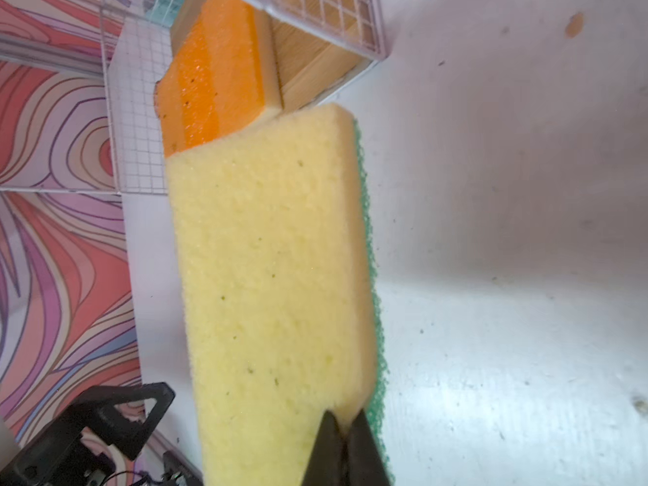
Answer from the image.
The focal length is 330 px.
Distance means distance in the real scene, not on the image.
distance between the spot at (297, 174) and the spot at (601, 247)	119 mm
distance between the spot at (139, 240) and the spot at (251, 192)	623 mm
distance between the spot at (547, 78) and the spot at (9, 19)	902 mm
